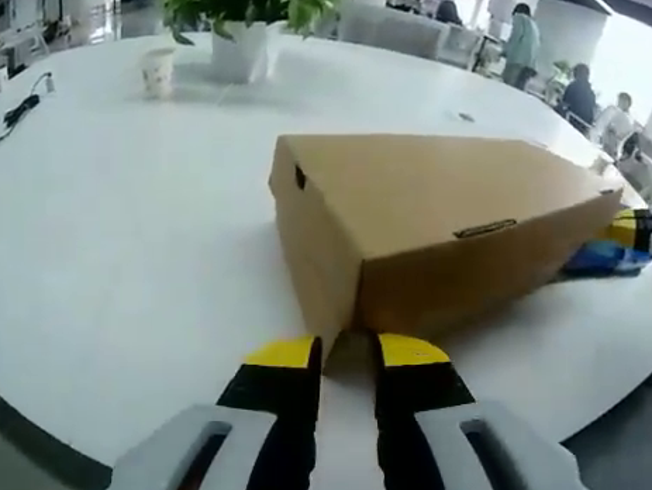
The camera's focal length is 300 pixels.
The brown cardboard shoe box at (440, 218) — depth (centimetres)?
12.1 centimetres
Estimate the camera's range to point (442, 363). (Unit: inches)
3.4 inches
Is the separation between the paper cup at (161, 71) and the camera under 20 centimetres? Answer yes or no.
no
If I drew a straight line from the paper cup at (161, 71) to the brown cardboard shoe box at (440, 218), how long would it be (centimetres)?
51.7 centimetres
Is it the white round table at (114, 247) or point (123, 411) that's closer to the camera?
point (123, 411)
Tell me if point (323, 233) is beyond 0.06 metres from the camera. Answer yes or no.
yes
